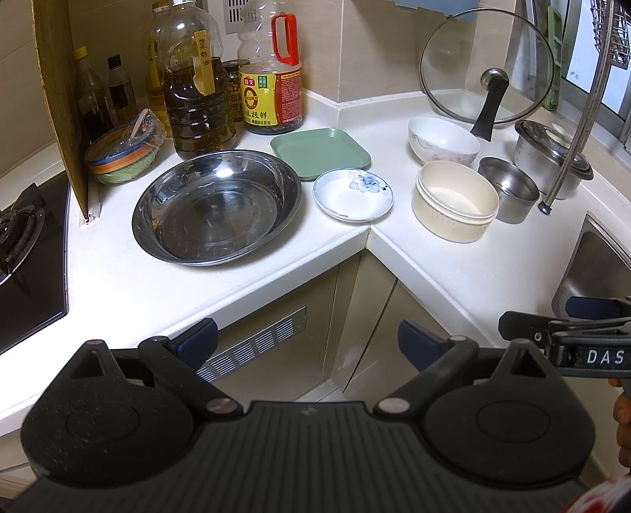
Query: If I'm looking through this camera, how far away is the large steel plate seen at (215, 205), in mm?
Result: Somewhere near 366 mm.
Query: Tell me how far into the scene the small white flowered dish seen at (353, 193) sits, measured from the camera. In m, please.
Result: Approximately 0.391 m.
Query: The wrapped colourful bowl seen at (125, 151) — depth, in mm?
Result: Roughly 372 mm.
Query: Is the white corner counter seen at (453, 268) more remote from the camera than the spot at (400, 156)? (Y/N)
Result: N
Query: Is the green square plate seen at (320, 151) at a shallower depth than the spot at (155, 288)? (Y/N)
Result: N
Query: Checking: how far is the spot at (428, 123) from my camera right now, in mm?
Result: About 445 mm from the camera.
